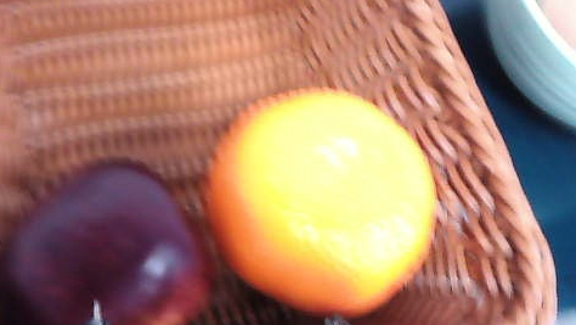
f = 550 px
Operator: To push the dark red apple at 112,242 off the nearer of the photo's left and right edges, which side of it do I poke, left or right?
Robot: right
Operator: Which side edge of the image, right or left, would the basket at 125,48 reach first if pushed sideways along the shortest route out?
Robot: left
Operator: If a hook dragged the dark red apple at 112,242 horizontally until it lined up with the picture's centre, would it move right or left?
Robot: right
